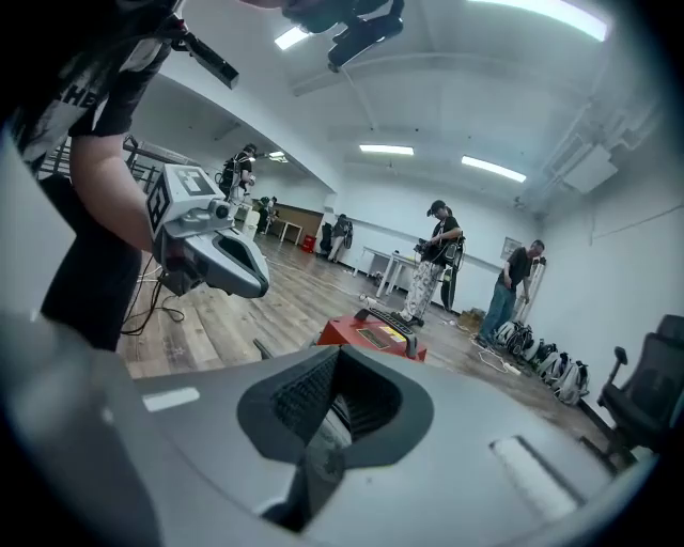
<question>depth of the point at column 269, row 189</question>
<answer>~5.55 m</answer>
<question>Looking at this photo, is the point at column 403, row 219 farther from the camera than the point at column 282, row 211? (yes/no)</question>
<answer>No</answer>
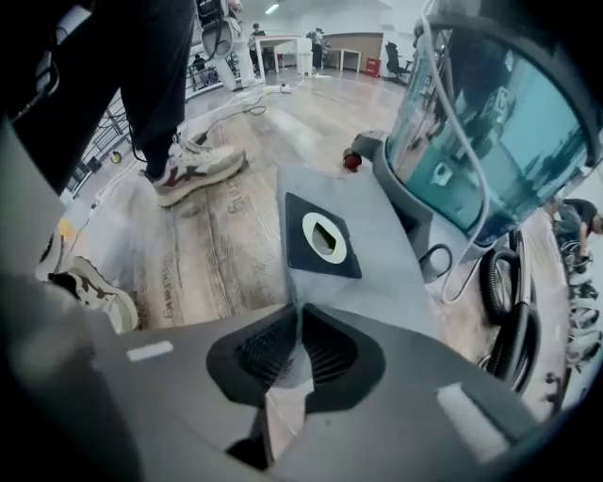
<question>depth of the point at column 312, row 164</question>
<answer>~0.36 m</answer>
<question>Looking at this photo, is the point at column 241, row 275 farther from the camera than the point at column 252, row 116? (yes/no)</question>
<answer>No</answer>
